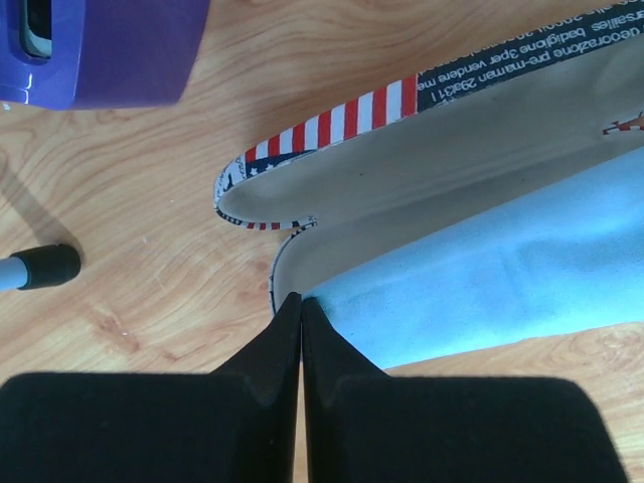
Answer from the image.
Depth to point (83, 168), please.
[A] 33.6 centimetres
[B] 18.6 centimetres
[B]
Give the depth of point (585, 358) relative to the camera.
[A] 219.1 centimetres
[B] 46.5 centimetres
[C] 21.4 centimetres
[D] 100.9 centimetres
[C]
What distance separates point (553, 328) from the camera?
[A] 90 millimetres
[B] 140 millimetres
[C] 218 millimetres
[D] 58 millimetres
[B]
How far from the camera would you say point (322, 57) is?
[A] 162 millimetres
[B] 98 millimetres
[A]
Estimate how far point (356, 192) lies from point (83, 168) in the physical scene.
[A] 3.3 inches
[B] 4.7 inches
[B]
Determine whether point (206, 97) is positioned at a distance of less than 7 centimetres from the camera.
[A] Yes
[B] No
[B]
